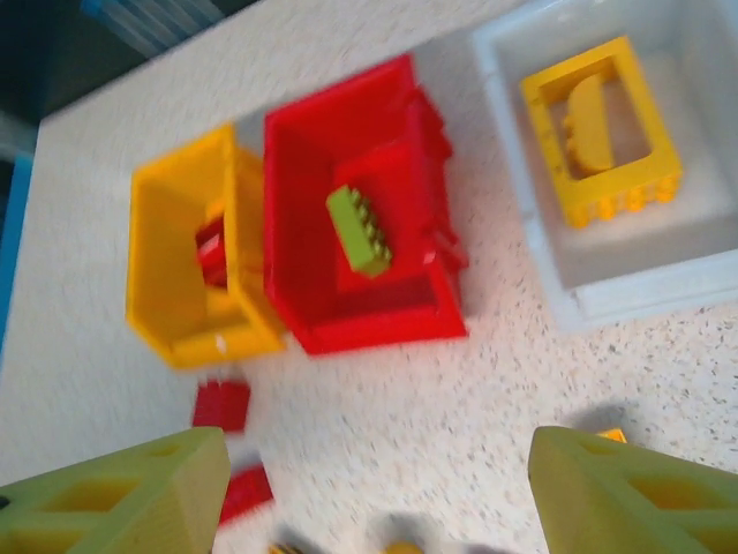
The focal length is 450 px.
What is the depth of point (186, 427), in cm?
41.2
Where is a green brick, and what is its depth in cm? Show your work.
Pixel: (358, 231)
Opposite edges: (341, 186), (377, 275)
Apparent size = sqrt((377 - 341)**2 + (275 - 186)**2) = 96 px
Actual size ~ 7.2 cm
Distance from the camera = focal length * actual size / apparent size = 450 * 7.2 / 96 = 33.8 cm
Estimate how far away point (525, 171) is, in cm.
23.5
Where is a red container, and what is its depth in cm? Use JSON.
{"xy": [381, 323], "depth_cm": 29.4}
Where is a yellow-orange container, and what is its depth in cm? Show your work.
Pixel: (162, 266)
Opposite edges: (181, 147), (211, 365)
Apparent size = sqrt((211 - 181)**2 + (365 - 147)**2) = 220 px
Actual size ~ 18.3 cm
Distance from the camera = focal length * actual size / apparent size = 450 * 18.3 / 220 = 37.4 cm
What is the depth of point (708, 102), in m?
0.252
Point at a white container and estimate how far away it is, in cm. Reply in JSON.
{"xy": [646, 294], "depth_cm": 23.1}
